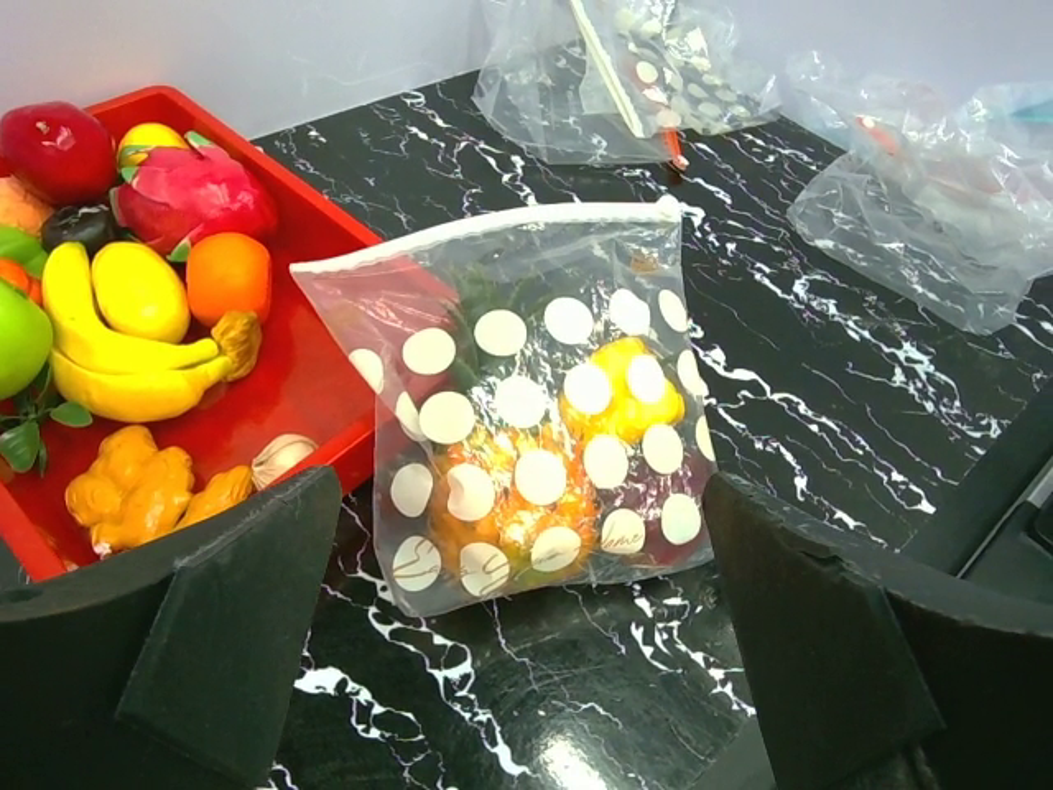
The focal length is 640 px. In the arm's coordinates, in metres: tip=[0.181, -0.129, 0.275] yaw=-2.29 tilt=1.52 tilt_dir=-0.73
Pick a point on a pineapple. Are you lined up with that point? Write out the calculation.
Pineapple: pixel (494, 494)
Where the gripper would land, going straight down: (483, 723)
Gap right in the image ≈ -0.003 m
Gap up in the image ≈ 0.088 m
Image right, in the arm's axes = (cos(yaw), sin(yaw)) = (cos(-2.29), sin(-2.29)) = (-0.659, -0.752)
Image up, in the arm's axes = (-sin(yaw), cos(yaw)) = (0.752, -0.659)
Move = gap right × image right + gap up × image up = -0.003 × (-0.659, -0.752) + 0.088 × (0.752, -0.659) = (0.068, -0.056) m
New position = tip + move = (0.181, -0.129) + (0.068, -0.056) = (0.249, -0.185) m
Length of the move = √(0.068² + (-0.056)²) = 0.088 m
Lined up (within 0.02 m)? 0.088 ≥ 0.02, so no
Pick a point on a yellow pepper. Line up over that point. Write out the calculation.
Yellow pepper: pixel (634, 387)
Where the gripper would land, going straight down: (483, 723)
Gap right in the image ≈ 0.077 m
Gap up in the image ≈ 0.160 m
Image right, in the arm's axes = (cos(yaw), sin(yaw)) = (cos(-2.29), sin(-2.29)) = (-0.659, -0.752)
Image up, in the arm's axes = (-sin(yaw), cos(yaw)) = (0.752, -0.659)
Move = gap right × image right + gap up × image up = 0.077 × (-0.659, -0.752) + 0.160 × (0.752, -0.659) = (0.070, -0.163) m
New position = tip + move = (0.181, -0.129) + (0.070, -0.163) = (0.251, -0.292) m
Length of the move = √(0.070² + (-0.163)²) = 0.177 m
Lined up already (within 0.02 m)? 0.177 ≥ 0.02, so no
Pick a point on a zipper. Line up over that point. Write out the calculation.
Zipper: pixel (497, 218)
Where the gripper would land, going straight down: (483, 723)
Gap right in the image ≈ -0.009 m (as if seen from straight overhead; perspective puts the point's pixel right of the landing spot)
Gap up in the image ≈ 0.268 m
Image right, in the arm's axes = (cos(yaw), sin(yaw)) = (cos(-2.29), sin(-2.29)) = (-0.659, -0.752)
Image up, in the arm's axes = (-sin(yaw), cos(yaw)) = (0.752, -0.659)
Move = gap right × image right + gap up × image up = -0.009 × (-0.659, -0.752) + 0.268 × (0.752, -0.659) = (0.207, -0.170) m
New position = tip + move = (0.181, -0.129) + (0.207, -0.170) = (0.388, -0.299) m
Length of the move = √(0.207² + (-0.170)²) = 0.268 m
Lined up already (within 0.02 m)? 0.268 ≥ 0.02, so no
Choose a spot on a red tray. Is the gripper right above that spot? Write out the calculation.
Red tray: pixel (305, 371)
Where the gripper would land, going straight down: (483, 723)
Gap right in the image ≈ -0.150 m
Gap up in the image ≈ 0.244 m
Image right, in the arm's axes = (cos(yaw), sin(yaw)) = (cos(-2.29), sin(-2.29)) = (-0.659, -0.752)
Image up, in the arm's axes = (-sin(yaw), cos(yaw)) = (0.752, -0.659)
Move = gap right × image right + gap up × image up = -0.150 × (-0.659, -0.752) + 0.244 × (0.752, -0.659) = (0.282, -0.048) m
New position = tip + move = (0.181, -0.129) + (0.282, -0.048) = (0.463, -0.177) m
Length of the move = √(0.282² + (-0.048)²) = 0.286 m
Lined up (within 0.02 m)? 0.286 ≥ 0.02, so no
